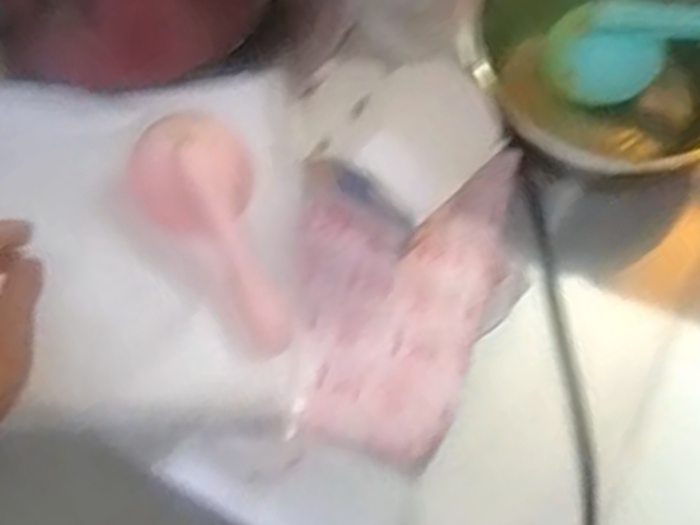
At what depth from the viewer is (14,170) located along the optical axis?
77.7 cm

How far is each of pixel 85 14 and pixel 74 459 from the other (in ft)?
3.105

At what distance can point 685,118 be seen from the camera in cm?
86.5

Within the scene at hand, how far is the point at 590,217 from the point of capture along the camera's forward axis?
0.896 m

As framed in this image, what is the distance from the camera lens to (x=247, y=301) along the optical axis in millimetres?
756

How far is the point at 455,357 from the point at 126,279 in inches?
9.87

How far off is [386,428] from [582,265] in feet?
0.999

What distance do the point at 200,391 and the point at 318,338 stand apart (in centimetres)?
9.6

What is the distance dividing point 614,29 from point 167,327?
0.436 m

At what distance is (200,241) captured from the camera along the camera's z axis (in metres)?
0.763

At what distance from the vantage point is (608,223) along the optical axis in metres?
0.911

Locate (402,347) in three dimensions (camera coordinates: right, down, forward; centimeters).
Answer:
(3.9, 6.3, 76.3)

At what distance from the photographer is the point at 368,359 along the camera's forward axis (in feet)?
2.484

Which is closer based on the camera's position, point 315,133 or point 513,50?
point 315,133

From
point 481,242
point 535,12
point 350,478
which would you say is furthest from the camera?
point 535,12

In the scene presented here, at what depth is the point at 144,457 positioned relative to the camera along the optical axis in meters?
0.717

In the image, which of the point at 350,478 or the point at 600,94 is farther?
the point at 600,94

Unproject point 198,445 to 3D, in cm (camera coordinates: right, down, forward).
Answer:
(-10.7, 12.9, 72.1)

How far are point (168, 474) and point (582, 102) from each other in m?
0.458

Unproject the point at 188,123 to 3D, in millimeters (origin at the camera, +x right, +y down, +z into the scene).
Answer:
(-126, -108, 782)

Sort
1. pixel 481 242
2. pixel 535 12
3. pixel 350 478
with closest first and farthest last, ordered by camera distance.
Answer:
pixel 350 478 → pixel 481 242 → pixel 535 12

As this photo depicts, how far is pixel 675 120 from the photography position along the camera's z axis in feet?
2.853

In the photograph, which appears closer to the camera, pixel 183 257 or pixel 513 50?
pixel 183 257
